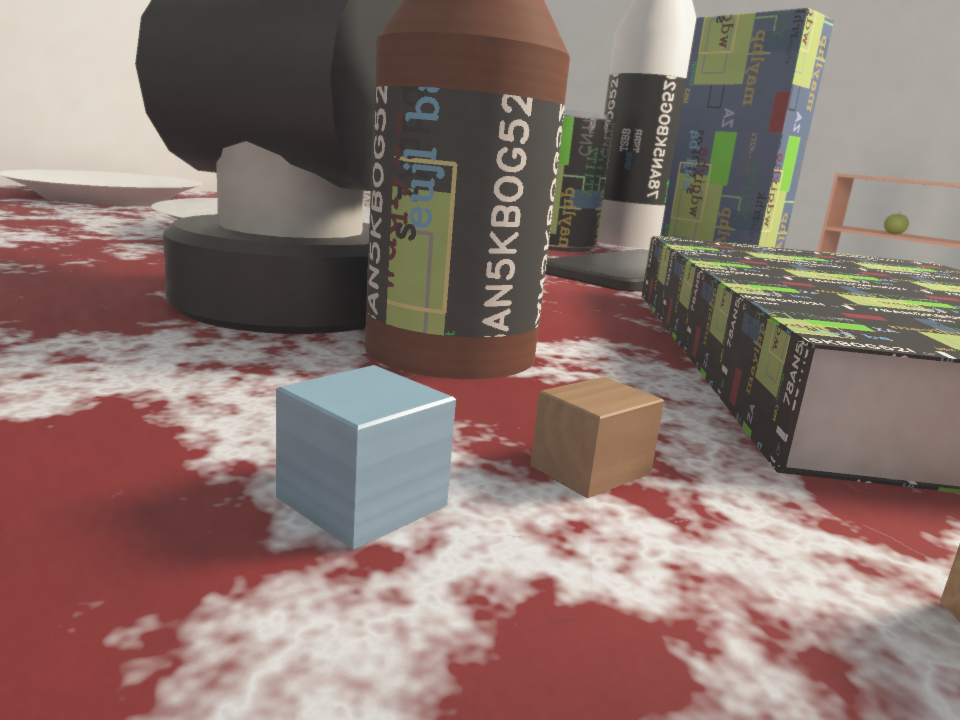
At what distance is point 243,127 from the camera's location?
0.254 m

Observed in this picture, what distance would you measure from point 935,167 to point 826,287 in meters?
3.333

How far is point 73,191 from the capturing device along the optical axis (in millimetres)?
563

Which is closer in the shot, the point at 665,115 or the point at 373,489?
the point at 373,489

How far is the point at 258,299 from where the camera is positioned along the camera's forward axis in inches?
10.01

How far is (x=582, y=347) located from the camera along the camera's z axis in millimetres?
282

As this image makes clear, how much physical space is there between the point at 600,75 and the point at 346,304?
4115 millimetres

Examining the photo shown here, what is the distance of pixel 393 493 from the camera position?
133 millimetres

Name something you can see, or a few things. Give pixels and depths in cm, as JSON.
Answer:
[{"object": "box", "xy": [745, 125], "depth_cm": 50.3}, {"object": "plate", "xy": [99, 192], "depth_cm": 56.7}]

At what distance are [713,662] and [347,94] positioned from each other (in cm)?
21.4

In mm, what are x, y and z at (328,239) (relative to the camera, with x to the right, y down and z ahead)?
(-61, -49, 273)

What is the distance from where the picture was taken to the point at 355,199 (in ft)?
0.937

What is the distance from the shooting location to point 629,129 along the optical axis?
0.604 metres

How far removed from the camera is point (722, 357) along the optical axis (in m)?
0.237

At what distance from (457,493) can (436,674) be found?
0.183 ft

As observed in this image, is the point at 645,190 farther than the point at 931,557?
Yes

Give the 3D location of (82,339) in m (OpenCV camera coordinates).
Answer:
(-0.138, -0.007, 0.235)

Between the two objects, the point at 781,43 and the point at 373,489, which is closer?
the point at 373,489
